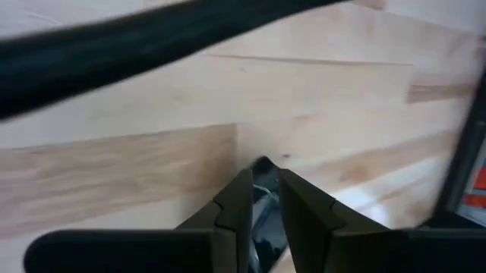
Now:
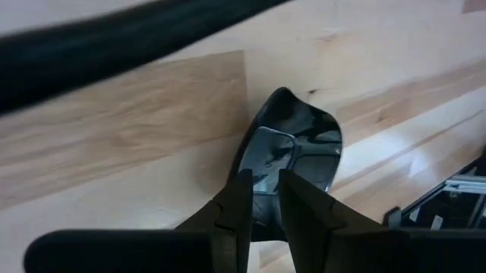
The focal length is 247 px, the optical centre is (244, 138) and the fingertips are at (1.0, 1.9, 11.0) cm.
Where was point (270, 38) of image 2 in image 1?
[258, 115]
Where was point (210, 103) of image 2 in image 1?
[207, 160]
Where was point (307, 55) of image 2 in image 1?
[286, 129]
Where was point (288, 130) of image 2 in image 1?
[265, 184]
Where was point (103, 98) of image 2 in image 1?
[127, 153]
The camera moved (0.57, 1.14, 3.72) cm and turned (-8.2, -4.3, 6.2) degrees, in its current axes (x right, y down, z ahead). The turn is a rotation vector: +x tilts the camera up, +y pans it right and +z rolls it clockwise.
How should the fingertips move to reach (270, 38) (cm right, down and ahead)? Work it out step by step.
Same point in image 1: (258, 115)
Lens distortion: small
Corrected for the turn = (258, 115) rotated by (8.2, 4.3, -6.2) degrees = (273, 76)
Shift in y = 76 - 38 = 38 px
Pixels from centre = 76 - 138 = -62 px
Depth = (focal length * move down - pixels from centre * move ahead) / shift = (247 * 1.14 - (-62) * 3.72) / 38 = (281.58 - (-230.64)) / 38 = 512.22 / 38 = 13.5 cm
Right of the camera = (x - centre x) * depth / focal length = (270 - 244) * 13.5 / 247 = 1.4 cm
Down from the camera = (y - centre y) * depth / focal length = (38 - 138) * 13.5 / 247 = -5.5 cm
Offset = (right, down, depth) - fingertips = (1.4, -5.5, 13.5) - (1.0, 1.9, 11.0) = (0.4, -7.4, 2.5) cm
Between the fingers? no
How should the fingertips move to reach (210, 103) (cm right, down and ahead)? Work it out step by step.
Same point in image 1: (207, 160)
Lens distortion: small
Corrected for the turn = (207, 160) rotated by (8.2, 4.3, -6.2) degrees = (227, 127)
Shift in y = 127 - 103 = 24 px
Pixels from centre = 127 - 138 = -11 px
Depth = (focal length * move down - pixels from centre * move ahead) / shift = (247 * 1.14 - (-11) * 3.72) / 24 = (281.58 - (-40.92)) / 24 = 322.5 / 24 = 13.4 cm
Right of the camera = (x - centre x) * depth / focal length = (210 - 244) * 13.4 / 247 = -1.8 cm
Down from the camera = (y - centre y) * depth / focal length = (103 - 138) * 13.4 / 247 = -1.9 cm
Offset = (right, down, depth) - fingertips = (-1.8, -1.9, 13.4) - (1.0, 1.9, 11.0) = (-2.8, -3.8, 2.4) cm
Between the fingers? no
